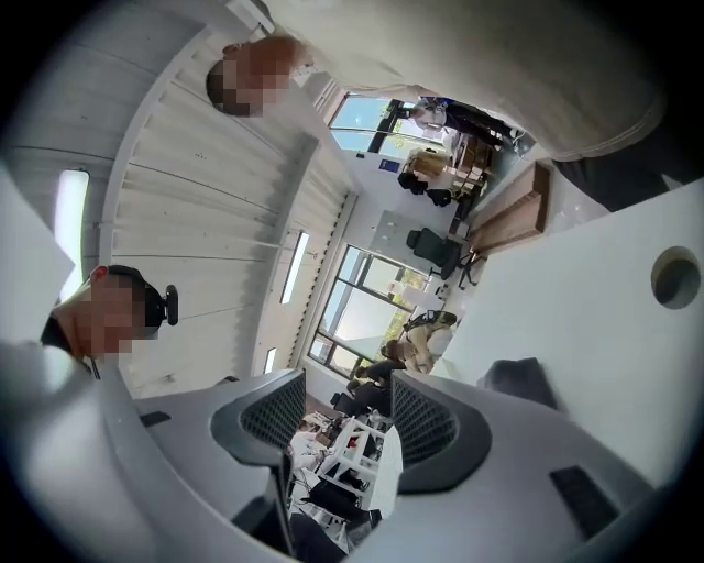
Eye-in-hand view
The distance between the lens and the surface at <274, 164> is 1.71 metres.
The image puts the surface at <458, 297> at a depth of 2.39 metres.
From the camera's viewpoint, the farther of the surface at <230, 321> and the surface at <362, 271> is the surface at <362, 271>.
